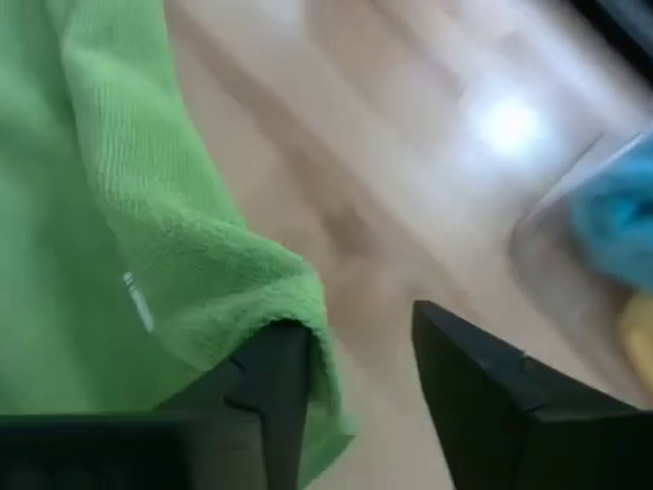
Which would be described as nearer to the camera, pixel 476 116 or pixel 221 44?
pixel 221 44

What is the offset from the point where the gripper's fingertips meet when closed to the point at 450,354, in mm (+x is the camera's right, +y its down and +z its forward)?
(11, 1, -30)

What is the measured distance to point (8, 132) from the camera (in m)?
0.154

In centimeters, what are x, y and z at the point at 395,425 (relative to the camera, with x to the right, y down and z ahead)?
(2.5, 6.7, 16.3)

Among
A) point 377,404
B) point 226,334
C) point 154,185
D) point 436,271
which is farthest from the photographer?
point 436,271

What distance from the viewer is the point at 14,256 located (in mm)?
143

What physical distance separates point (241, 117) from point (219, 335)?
11.6 centimetres

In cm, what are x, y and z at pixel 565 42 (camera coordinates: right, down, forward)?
(15.1, -12.8, 27.5)

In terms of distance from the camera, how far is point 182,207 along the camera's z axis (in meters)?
0.130

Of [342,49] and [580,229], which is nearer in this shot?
[580,229]

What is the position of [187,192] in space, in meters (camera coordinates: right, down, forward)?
(-0.044, -0.016, 0.139)

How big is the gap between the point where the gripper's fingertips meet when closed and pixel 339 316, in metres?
0.064

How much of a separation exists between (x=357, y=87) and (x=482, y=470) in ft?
0.604

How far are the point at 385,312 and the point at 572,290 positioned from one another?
0.097 m

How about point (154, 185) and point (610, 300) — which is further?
point (610, 300)

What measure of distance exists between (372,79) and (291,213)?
0.287ft

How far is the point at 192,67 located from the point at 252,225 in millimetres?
79

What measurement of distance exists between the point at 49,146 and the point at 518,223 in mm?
201

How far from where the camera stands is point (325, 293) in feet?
0.571

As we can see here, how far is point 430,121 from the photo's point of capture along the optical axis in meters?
0.221

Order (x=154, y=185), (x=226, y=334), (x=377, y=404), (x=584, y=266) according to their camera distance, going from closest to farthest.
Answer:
(x=226, y=334) → (x=154, y=185) → (x=377, y=404) → (x=584, y=266)

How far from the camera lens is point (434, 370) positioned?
0.089m

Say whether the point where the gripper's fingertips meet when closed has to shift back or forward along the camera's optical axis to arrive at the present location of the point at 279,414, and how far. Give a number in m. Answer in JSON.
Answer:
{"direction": "back", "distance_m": 0.040}

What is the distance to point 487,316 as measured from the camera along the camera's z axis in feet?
0.622

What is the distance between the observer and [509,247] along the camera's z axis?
0.675 ft

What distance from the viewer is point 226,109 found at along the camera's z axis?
0.191 metres

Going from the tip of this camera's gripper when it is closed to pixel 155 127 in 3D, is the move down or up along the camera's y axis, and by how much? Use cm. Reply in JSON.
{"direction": "up", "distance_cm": 5.6}
